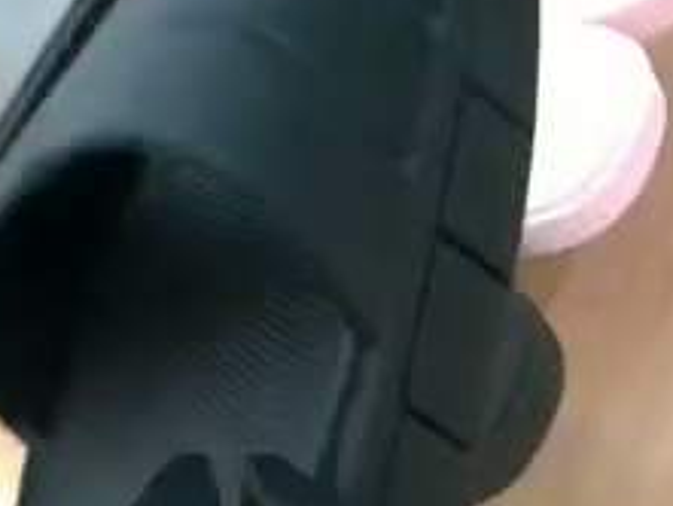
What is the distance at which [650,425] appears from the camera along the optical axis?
34.5 cm

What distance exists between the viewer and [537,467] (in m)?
0.352

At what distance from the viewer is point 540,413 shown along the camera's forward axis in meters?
0.297

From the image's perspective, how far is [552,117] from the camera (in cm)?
32.8

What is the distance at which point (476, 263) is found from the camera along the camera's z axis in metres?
0.140

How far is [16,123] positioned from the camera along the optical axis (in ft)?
1.910

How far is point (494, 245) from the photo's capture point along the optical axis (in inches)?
5.63
